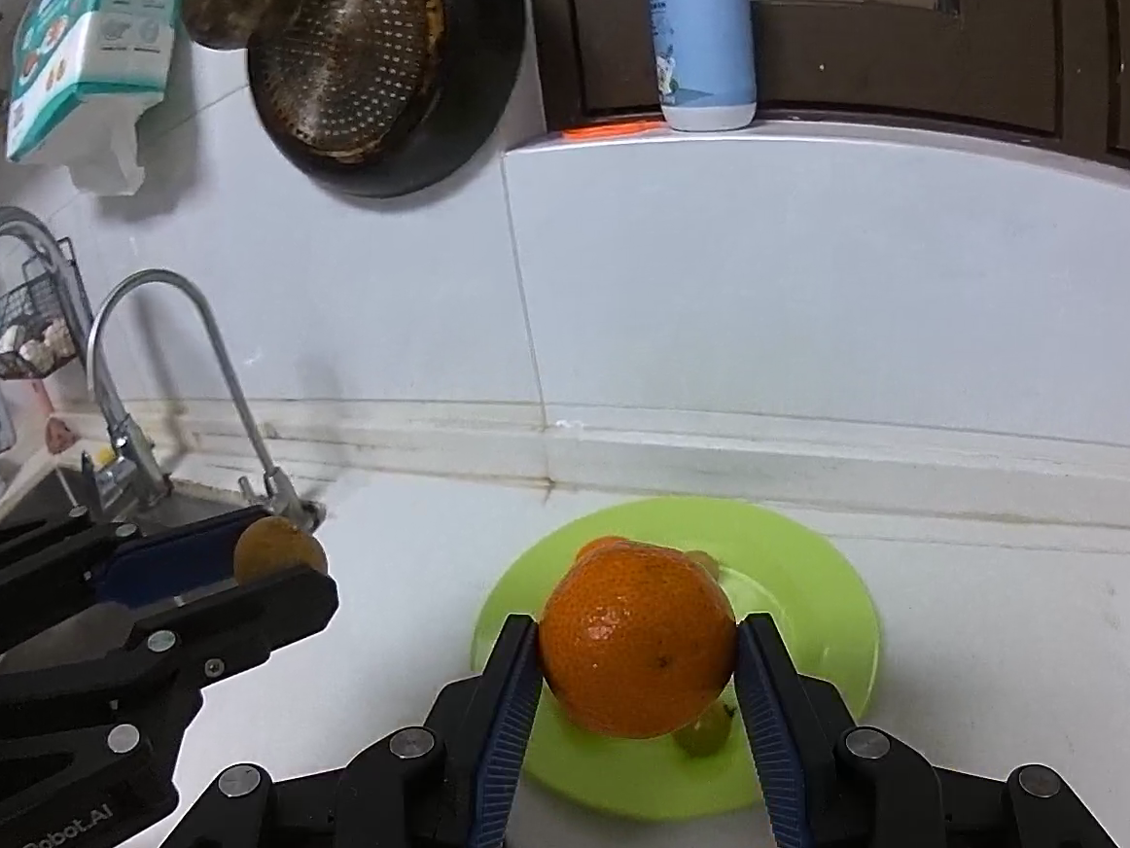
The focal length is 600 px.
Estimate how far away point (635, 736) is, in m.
0.111
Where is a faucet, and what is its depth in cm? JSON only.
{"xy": [280, 499], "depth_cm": 43.4}
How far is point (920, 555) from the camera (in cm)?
35.9
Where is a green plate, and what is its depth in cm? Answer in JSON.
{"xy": [783, 570], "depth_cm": 34.6}
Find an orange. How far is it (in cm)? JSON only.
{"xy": [637, 631], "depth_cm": 10.6}
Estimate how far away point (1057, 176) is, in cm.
25.2
